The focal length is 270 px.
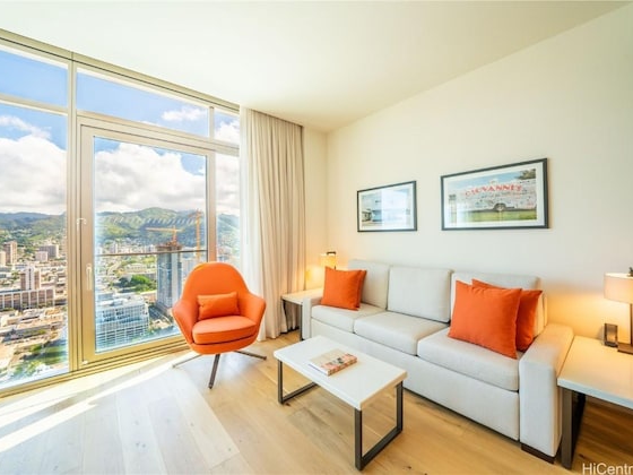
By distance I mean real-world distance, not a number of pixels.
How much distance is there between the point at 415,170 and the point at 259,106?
75.6 inches

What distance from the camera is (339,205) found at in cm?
389

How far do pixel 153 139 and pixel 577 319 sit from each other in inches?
158

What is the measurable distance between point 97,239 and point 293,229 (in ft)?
6.74

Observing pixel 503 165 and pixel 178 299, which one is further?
pixel 178 299

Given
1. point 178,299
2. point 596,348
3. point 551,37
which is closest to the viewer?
point 596,348

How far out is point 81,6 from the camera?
176cm

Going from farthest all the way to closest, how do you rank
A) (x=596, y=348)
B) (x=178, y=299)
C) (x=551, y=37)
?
(x=178, y=299)
(x=551, y=37)
(x=596, y=348)

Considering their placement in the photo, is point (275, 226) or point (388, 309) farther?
point (275, 226)

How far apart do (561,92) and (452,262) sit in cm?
157

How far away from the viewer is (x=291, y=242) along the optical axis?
361 centimetres

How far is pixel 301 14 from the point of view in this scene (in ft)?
6.09

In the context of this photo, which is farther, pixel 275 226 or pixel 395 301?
pixel 275 226

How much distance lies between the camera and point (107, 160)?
2.57 metres

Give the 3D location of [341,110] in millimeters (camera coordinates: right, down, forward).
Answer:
(304, -1530, 3300)

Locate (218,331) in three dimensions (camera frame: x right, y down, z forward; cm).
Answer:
(-82, 79, 229)

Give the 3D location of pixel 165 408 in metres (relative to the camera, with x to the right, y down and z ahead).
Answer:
(-1.09, 1.24, 1.96)

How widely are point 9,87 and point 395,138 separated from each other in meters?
3.50

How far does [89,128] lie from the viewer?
244cm

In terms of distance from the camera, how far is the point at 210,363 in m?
2.63

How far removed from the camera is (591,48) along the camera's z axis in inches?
77.9

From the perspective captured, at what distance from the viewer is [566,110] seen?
207cm

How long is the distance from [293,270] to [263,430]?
2024mm
